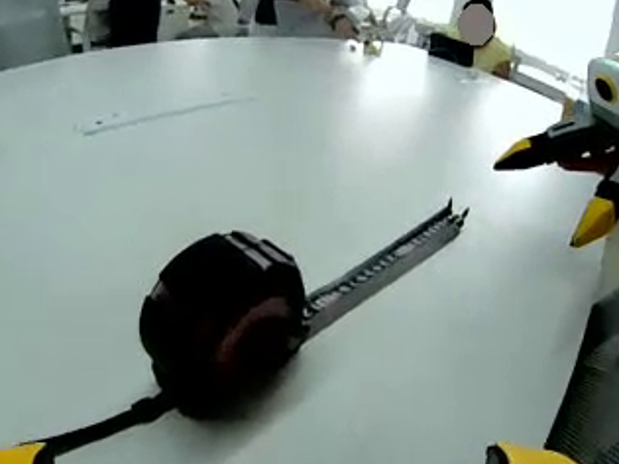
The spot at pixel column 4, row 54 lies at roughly 0.821 m from the camera.
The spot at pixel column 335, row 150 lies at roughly 0.544 m from the camera.
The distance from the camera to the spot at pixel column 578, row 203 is 0.582 m.
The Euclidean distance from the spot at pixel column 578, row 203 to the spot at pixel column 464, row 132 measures 0.262 m.
